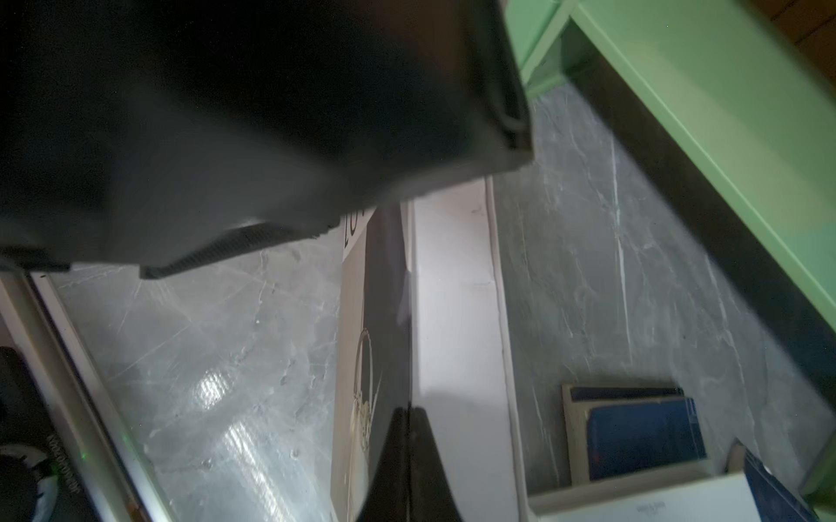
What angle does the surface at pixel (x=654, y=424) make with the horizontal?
Roughly 6°
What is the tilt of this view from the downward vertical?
Roughly 19°
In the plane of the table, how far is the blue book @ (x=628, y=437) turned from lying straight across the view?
Roughly 4°
